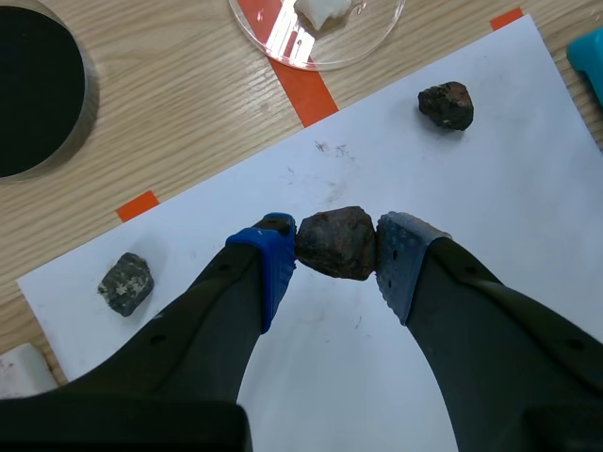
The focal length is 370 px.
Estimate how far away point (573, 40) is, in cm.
20.1
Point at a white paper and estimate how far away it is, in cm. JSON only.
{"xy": [490, 217], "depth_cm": 19.4}
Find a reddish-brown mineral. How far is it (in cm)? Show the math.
Location: (336, 242)
Edges: (296, 243), (375, 243)
Size in the image = 375 − 296 = 79 px
True size ≈ 3.0 cm
Depth = focal length × true size / size in the image = 370 × 3.0 / 79 = 14.1 cm
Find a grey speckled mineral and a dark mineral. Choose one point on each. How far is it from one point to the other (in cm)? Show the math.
Grey speckled mineral: pixel (125, 282), depth ≈ 16.1 cm
Dark mineral: pixel (447, 104), depth ≈ 17.3 cm
Offset in the image plane ≈ 16.7 cm
Depth offset = 17.3 − 16.1 = 1.2 cm
Total distance = √(offset in the image plane² + depth offset²) = √(16.7² + 1.2²) = 16.7 cm
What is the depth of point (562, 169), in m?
0.198
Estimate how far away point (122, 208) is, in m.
0.182
